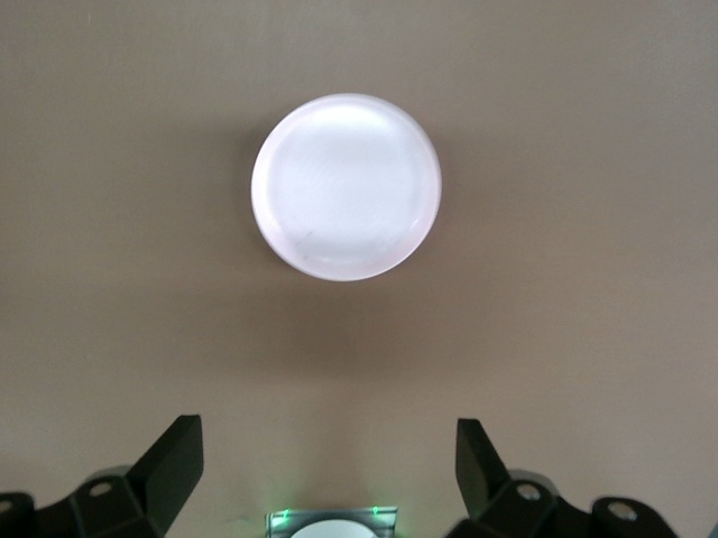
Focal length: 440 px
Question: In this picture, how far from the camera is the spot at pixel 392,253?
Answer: 466 mm

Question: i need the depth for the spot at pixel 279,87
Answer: 400 mm

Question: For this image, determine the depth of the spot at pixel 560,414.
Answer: 595 mm

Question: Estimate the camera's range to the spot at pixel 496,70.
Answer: 410 mm

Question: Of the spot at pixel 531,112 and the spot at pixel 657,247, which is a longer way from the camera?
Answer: the spot at pixel 657,247

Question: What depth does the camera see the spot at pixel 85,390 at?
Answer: 512 mm

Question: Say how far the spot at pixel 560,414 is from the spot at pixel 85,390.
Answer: 611 mm

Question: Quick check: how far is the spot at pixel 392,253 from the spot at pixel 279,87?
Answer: 197 mm

